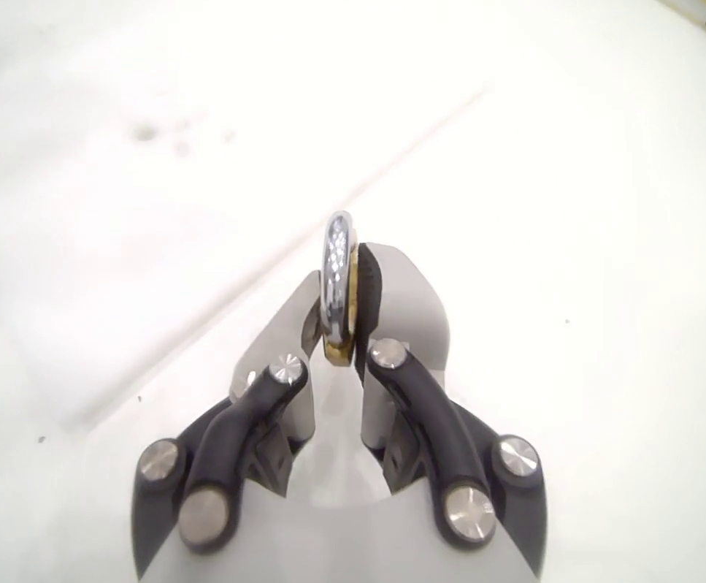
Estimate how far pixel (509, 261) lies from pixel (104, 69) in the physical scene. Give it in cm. 28.0 cm
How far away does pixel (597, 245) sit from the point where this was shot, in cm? 19.2 cm
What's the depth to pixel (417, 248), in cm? 18.4 cm
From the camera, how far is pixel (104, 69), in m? 0.214 m
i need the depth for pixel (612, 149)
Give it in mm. 217 mm
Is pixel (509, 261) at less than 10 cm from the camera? no
